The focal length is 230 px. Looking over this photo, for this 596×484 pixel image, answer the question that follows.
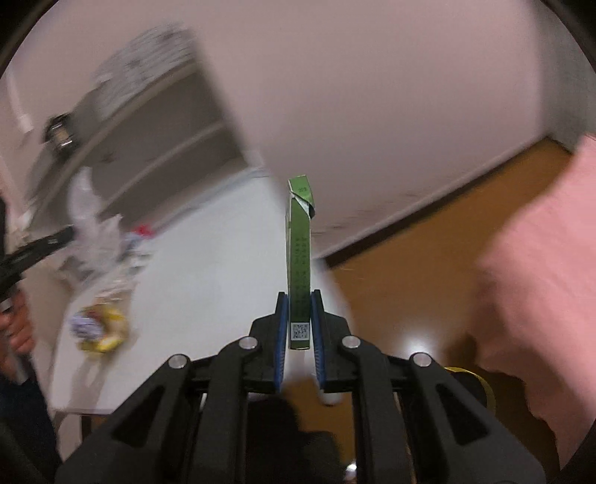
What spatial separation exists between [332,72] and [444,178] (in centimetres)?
74.9

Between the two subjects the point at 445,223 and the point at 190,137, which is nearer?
the point at 190,137

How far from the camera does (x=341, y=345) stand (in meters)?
0.08

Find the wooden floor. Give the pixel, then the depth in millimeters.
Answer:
(410,261), 911 millimeters

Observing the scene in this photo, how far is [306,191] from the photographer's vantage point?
0.11 m

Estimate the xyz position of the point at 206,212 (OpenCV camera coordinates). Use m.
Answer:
(-0.173, -0.061, 0.402)

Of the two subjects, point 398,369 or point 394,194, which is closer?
point 398,369

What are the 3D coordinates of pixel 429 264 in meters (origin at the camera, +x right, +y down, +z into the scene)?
(0.553, 0.085, 0.861)

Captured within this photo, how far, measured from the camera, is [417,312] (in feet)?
2.45

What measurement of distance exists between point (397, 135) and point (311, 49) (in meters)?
0.45

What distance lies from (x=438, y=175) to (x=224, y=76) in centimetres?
96.9

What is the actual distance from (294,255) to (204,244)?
259mm

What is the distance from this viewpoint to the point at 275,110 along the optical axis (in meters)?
0.58

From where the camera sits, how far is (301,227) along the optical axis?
110 millimetres

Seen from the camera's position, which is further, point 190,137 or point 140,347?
point 190,137

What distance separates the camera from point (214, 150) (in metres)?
0.56

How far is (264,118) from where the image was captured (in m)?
0.59

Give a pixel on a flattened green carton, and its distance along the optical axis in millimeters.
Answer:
(299, 261), 113 millimeters

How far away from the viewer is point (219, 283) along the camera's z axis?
10.23 inches
